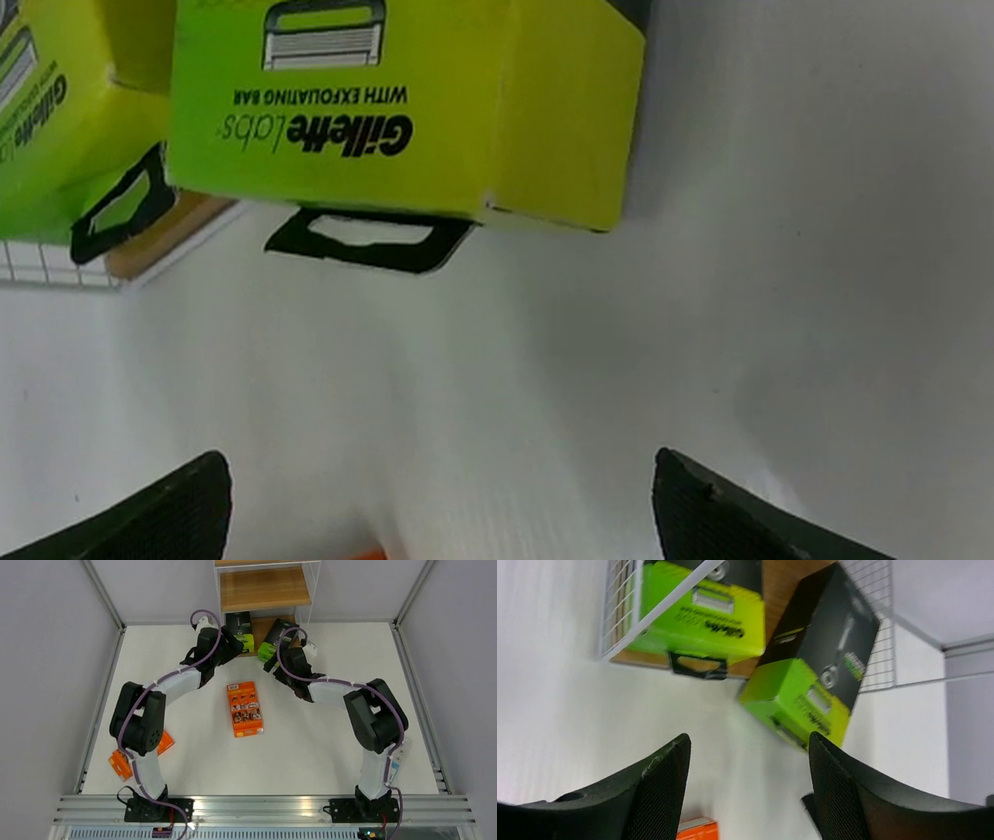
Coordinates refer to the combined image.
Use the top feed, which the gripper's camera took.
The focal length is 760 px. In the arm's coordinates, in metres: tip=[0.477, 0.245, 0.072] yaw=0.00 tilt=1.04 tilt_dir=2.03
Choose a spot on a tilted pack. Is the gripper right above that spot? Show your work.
Tilted pack: at (394, 71)
Going straight down, the gripper lands at: (576, 447)
Error right in the picture ≈ -0.004 m
Error up in the picture ≈ 0.078 m
Picture right, in the arm's axes = (cos(yaw), sin(yaw)) = (cos(0.00), sin(0.00)) = (1.000, 0.000)
Picture up, in the arm's axes = (-sin(yaw), cos(yaw)) = (0.000, 1.000)
Move = error right * picture right + error up * picture up = -0.004 * (1.000, 0.000) + 0.078 * (0.000, 1.000) = (-0.004, 0.078) m
Target = tip + move = (0.477, 0.245) + (-0.004, 0.078) = (0.473, 0.323) m
Length of the move = sqrt((-0.004)^2 + 0.078^2) = 0.078 m
Lined up (within 0.02 m)? 0.078 >= 0.02, so no
